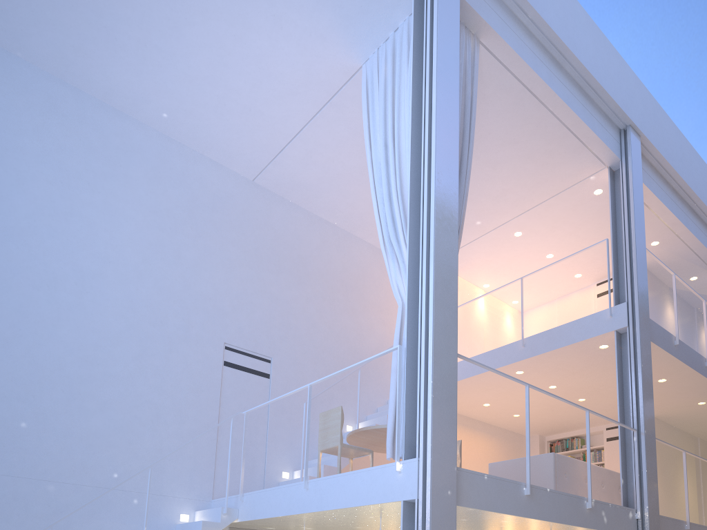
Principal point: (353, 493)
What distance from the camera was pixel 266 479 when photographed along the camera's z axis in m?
3.91

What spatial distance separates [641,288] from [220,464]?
291 centimetres

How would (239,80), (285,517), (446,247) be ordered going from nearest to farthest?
(446,247)
(285,517)
(239,80)

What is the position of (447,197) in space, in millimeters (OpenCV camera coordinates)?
(397, -1257, 2414)

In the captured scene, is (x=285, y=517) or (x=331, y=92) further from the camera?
(x=331, y=92)

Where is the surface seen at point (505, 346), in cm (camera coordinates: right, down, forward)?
(115, -111, 430)

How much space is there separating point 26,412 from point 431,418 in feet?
7.21

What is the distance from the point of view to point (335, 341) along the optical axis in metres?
4.43

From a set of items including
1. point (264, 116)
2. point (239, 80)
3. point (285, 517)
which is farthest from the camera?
point (264, 116)

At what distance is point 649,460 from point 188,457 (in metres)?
2.82

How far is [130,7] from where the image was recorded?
2.87m

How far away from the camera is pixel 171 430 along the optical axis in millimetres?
3515

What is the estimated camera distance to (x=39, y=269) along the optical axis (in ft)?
10.3

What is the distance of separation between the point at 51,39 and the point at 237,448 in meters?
2.43

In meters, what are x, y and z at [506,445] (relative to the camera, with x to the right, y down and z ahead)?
(1.60, -0.50, 5.95)

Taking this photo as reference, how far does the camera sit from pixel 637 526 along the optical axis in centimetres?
338

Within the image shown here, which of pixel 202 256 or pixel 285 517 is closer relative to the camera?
pixel 285 517

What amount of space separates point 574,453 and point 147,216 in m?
4.56

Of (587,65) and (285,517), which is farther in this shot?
(587,65)

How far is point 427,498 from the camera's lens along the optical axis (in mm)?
2173

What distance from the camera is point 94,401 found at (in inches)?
128

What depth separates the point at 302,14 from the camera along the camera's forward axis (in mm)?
2877

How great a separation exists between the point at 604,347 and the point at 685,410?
6.00 feet
